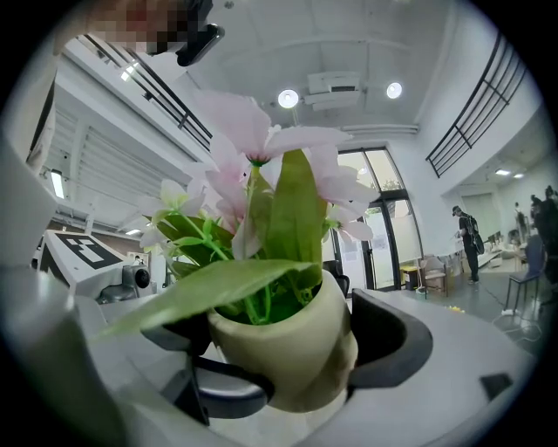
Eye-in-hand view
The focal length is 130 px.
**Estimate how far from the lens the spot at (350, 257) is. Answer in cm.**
300.5 cm

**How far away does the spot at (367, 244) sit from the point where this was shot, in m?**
2.951 m

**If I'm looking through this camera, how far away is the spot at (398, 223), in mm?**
2813 mm

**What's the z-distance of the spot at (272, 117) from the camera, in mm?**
3470 mm

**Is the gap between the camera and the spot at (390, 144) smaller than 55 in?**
no

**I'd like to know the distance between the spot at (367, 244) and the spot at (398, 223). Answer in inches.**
43.0 in

